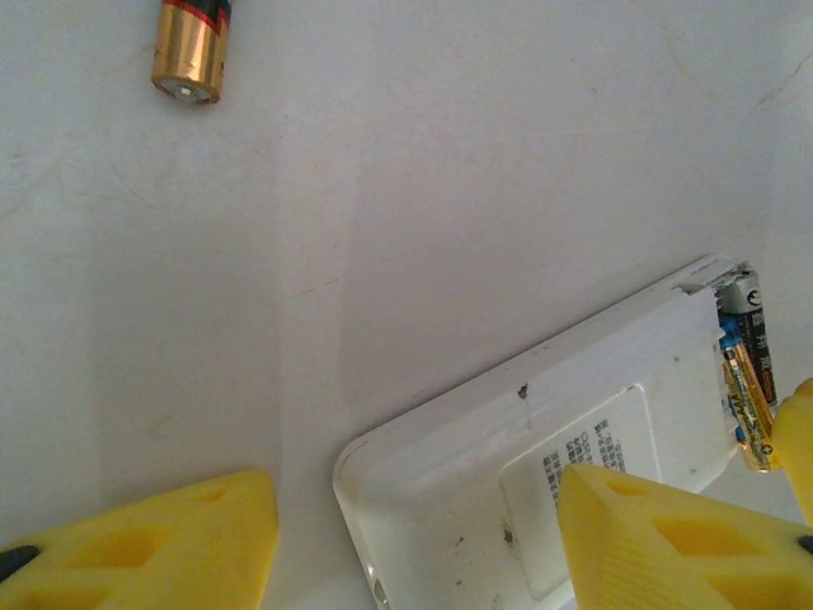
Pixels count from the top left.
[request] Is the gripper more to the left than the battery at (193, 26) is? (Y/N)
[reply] N
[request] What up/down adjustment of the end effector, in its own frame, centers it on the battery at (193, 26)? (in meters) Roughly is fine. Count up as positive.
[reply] 0.08
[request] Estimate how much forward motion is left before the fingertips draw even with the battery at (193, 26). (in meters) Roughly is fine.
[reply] 0.02
